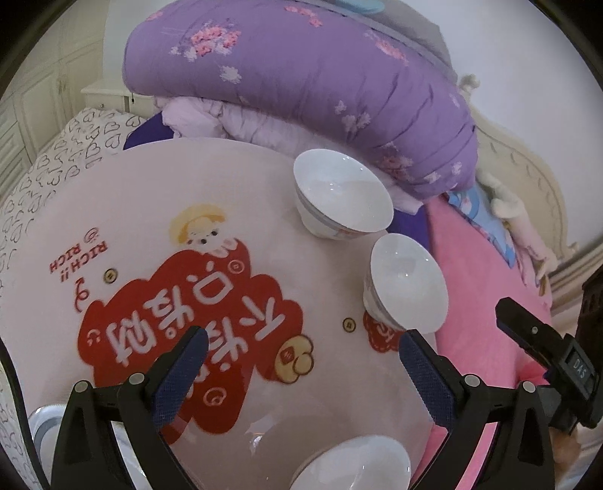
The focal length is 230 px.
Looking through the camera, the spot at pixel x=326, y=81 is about 42 centimetres away.
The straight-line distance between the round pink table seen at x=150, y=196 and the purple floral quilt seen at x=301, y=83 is 39 centimetres.
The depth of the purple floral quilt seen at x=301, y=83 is 43 centimetres.
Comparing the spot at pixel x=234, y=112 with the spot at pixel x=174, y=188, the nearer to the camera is the spot at pixel x=174, y=188.
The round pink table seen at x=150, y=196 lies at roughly 28 centimetres from the camera.
